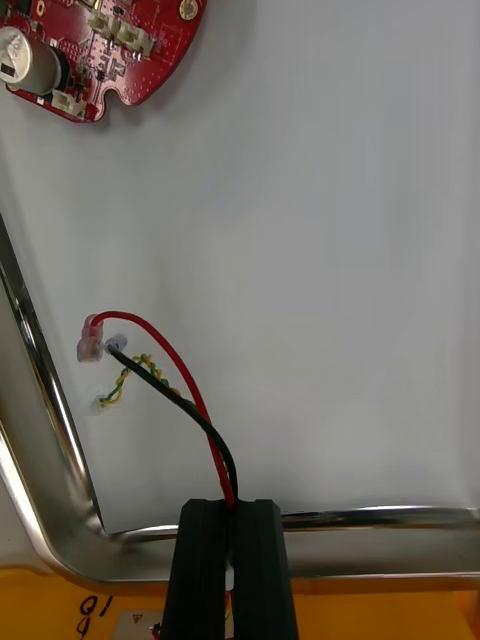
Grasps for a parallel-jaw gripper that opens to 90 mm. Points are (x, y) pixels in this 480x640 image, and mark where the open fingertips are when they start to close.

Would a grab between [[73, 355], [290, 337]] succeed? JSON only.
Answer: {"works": false, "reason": "slips"}

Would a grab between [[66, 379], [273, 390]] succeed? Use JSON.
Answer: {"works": true}

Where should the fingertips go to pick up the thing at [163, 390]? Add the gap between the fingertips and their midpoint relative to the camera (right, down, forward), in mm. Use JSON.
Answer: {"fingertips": [[158, 342], [170, 420]], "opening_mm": 35, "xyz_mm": [-26, 25, 154]}

